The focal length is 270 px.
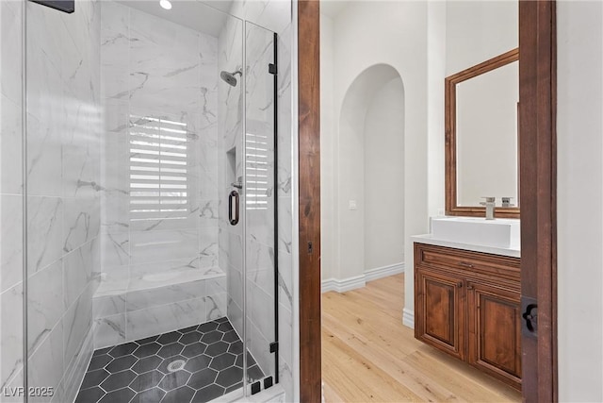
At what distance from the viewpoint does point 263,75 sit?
5.08 ft

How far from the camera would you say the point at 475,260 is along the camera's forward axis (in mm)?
1714

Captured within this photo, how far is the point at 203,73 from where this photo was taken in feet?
6.13

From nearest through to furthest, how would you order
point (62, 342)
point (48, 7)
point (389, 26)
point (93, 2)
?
point (48, 7)
point (62, 342)
point (93, 2)
point (389, 26)

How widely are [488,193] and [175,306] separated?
99.2 inches

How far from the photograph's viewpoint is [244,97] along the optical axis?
5.42ft

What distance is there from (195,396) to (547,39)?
1.83m

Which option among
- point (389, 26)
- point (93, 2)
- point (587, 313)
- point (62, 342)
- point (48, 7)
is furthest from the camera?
point (389, 26)

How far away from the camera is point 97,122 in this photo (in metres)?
1.75

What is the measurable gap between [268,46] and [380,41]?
70.5 inches

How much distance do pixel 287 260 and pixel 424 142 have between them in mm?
1729

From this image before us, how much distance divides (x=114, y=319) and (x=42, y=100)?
4.24 feet

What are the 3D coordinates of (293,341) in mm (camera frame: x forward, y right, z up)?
(1334, -39, -684)

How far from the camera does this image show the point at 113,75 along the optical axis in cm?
180

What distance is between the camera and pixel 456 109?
2.41 m

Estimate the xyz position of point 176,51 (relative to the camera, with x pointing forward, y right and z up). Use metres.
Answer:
(1.86, -0.85, 1.02)

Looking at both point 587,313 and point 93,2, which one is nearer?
point 587,313

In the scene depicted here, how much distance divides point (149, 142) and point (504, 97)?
268 cm

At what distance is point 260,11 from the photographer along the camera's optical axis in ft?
5.37

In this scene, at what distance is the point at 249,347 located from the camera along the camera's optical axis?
5.14 feet

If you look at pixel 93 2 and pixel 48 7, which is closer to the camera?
pixel 48 7

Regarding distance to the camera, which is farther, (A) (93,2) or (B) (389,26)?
(B) (389,26)

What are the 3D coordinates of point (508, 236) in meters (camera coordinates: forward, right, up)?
(1.58, 1.20, -0.20)
